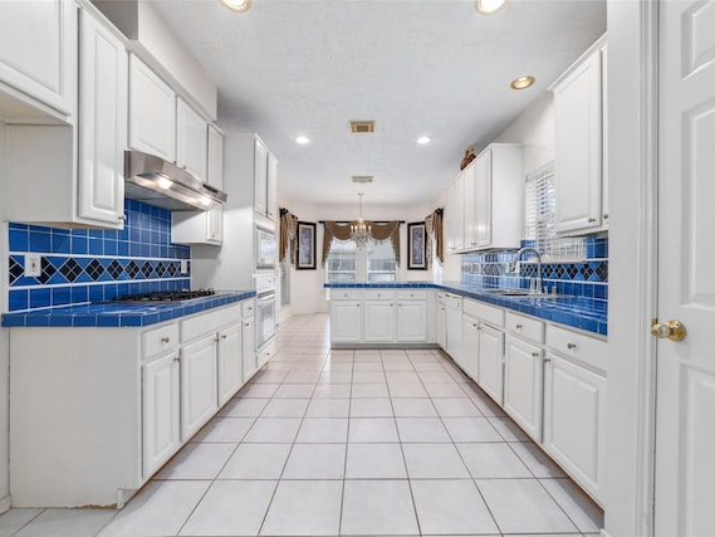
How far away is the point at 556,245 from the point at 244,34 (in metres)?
2.81

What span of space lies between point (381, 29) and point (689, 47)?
1684mm

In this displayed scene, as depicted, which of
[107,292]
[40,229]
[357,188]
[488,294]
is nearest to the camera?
[40,229]

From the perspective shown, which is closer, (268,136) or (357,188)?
(268,136)

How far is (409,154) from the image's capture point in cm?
455

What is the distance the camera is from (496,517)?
1509 millimetres

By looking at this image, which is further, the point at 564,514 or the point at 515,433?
the point at 515,433

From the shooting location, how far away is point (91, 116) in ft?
5.27

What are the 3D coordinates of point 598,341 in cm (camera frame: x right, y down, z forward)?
(104, 31, 145)

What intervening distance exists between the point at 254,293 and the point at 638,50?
284cm

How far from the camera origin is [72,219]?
1.54 metres

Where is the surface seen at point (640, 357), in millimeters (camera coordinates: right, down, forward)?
(973, 307, 1161)

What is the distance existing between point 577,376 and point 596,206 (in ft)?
2.93

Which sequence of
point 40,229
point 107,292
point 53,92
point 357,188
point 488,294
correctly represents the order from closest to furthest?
point 53,92 → point 40,229 → point 107,292 → point 488,294 → point 357,188

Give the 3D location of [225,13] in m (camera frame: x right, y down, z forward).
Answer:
(-0.81, -1.57, 2.06)

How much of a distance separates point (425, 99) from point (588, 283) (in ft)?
6.77

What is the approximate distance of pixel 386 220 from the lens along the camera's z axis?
812cm

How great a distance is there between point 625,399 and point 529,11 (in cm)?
219

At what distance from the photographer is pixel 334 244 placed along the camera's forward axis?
26.8 ft

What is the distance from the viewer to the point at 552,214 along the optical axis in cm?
283

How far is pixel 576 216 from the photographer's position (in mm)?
1952

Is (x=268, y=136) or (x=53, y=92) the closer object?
(x=53, y=92)

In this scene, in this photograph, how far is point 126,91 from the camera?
1843mm
